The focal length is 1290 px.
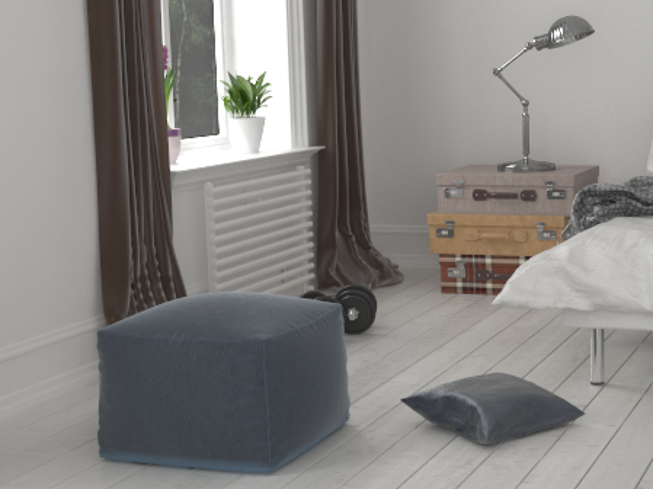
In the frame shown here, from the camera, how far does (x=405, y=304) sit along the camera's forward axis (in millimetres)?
5694

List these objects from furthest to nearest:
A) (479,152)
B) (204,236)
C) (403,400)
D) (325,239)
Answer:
(479,152)
(325,239)
(204,236)
(403,400)

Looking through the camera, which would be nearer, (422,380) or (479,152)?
(422,380)

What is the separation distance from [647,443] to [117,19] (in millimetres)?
2276

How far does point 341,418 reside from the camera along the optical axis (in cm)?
372

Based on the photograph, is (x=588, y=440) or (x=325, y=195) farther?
(x=325, y=195)

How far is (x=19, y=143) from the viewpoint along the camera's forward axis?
4.17m

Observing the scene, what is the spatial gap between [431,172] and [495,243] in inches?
36.9

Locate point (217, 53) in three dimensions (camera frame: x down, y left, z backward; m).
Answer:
(-0.88, 0.50, -6.01)

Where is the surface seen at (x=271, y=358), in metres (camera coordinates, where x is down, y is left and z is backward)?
(0.30, 0.14, -3.38)

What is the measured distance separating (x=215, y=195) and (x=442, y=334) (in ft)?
3.56

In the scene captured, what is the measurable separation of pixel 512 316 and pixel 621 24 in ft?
5.58

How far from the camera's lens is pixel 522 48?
6.33 metres

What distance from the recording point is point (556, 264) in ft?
13.1

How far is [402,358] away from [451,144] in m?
2.14

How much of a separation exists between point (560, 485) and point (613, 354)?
4.79 ft

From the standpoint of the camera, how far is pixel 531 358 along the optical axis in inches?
180

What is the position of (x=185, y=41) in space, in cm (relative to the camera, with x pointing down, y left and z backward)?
(-89, 61, -575)

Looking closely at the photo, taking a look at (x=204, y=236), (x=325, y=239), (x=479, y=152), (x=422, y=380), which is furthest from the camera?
(x=479, y=152)

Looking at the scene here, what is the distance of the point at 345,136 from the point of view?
6.15m

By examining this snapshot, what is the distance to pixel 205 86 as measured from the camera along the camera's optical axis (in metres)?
5.93

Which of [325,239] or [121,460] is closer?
[121,460]

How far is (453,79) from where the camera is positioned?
6501mm
